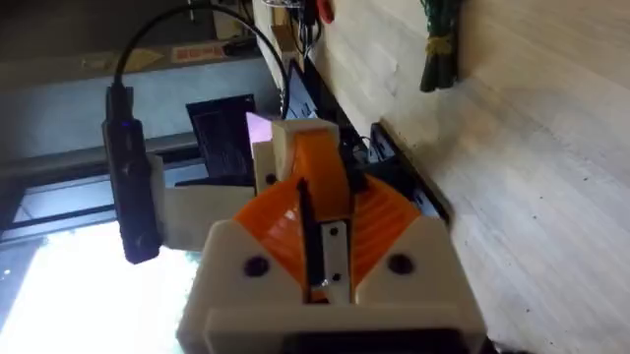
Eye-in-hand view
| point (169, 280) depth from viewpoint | 2204 millimetres |
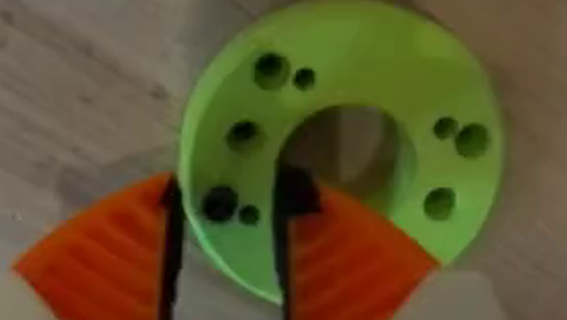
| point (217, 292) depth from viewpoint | 234 millimetres |
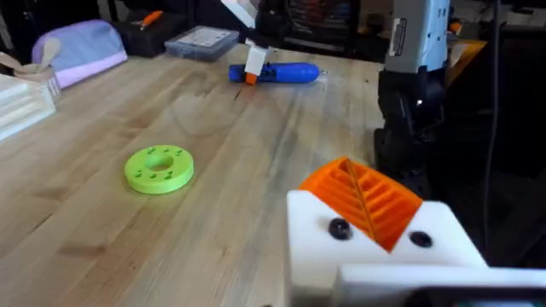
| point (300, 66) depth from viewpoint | 701 millimetres |
